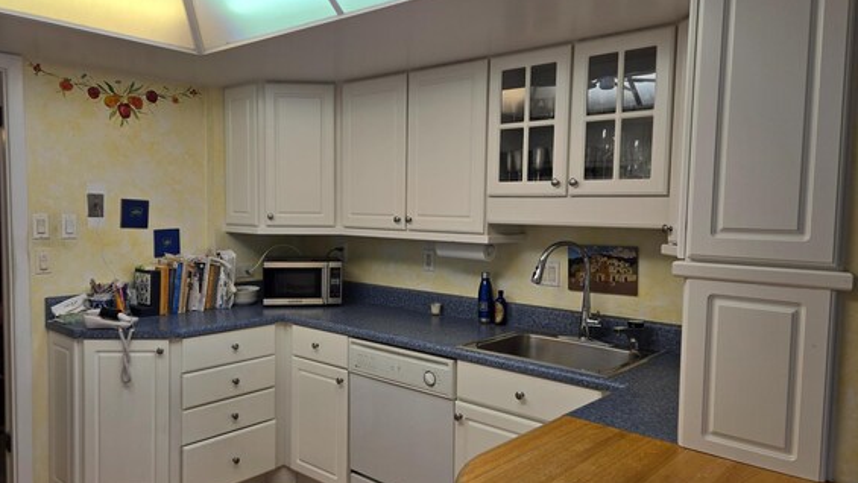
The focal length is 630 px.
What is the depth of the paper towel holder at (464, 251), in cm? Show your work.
Edges: (434, 249), (494, 253)
Real span ~ 28.1 cm
Apparent span = sqrt((494 - 434)**2 + (253 - 249)**2) = 60 px
Depth = focal length * real span / apparent span = 630 * 28.1 / 60 = 295.1 cm
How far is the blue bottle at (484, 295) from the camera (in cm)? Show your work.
Edges: (485, 272), (485, 324)
Real span ~ 24.6 cm
Apparent span = 324 - 272 = 52 px
Depth = focal length * real span / apparent span = 630 * 24.6 / 52 = 298.0 cm
